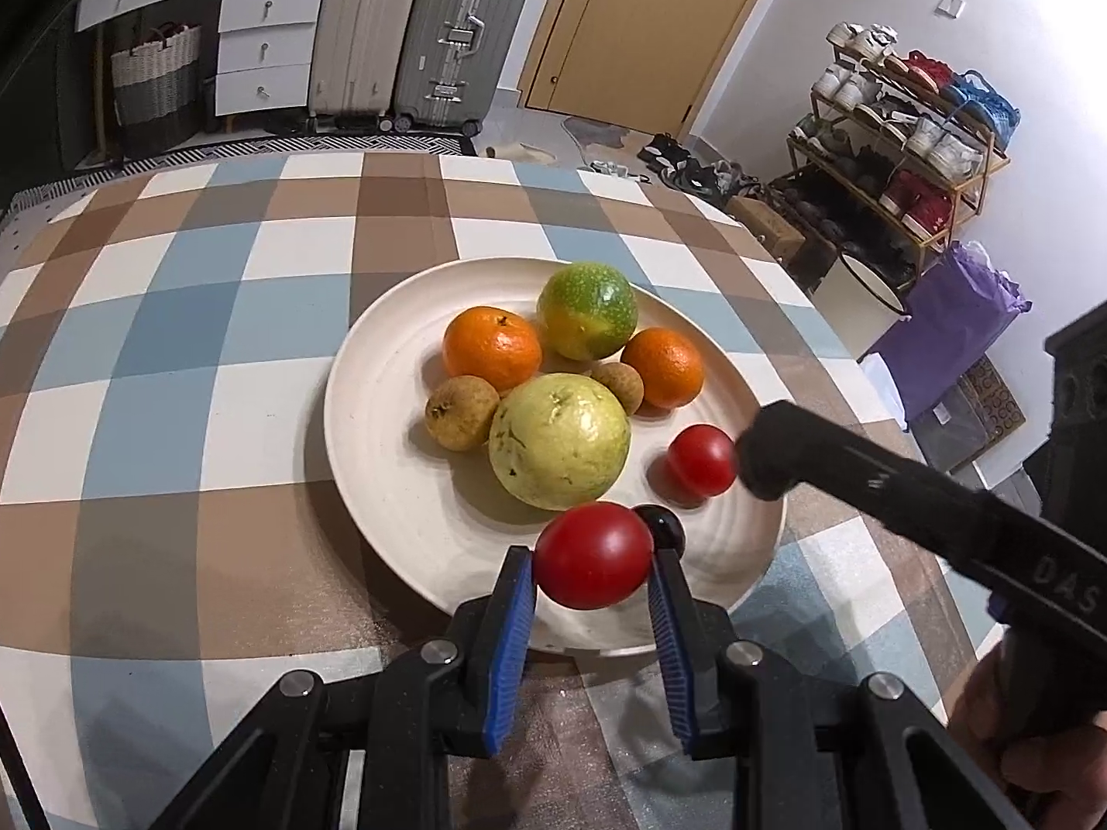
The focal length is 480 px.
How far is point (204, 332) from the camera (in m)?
0.200
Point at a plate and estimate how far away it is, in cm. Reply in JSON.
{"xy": [358, 449], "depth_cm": 18.5}
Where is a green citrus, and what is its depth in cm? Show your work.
Position in the image: (588, 310)
Opposite edges: (536, 312), (637, 312)
Apparent span = 637 - 536 = 101 px
True span ≈ 5.4 cm
Depth = focal length × true span / apparent span = 480 × 5.4 / 101 = 25.7 cm
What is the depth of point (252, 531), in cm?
16.0
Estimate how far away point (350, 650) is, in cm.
15.0
